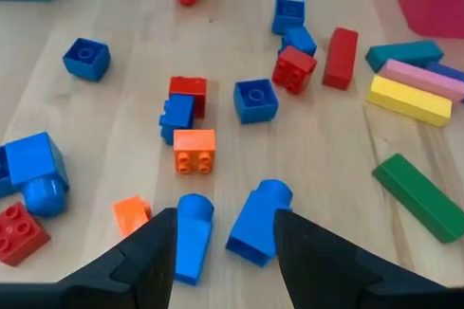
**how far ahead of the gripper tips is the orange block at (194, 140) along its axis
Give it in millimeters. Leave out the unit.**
133

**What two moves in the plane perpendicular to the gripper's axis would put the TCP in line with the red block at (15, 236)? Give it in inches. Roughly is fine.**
5 to the left, 2 down

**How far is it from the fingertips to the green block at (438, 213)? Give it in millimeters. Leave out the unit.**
209

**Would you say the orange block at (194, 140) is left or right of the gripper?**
left

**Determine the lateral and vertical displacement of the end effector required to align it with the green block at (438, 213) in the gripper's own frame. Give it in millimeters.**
171 to the right, 51 down

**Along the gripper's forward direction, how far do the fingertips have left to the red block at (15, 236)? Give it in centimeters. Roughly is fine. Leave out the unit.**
8

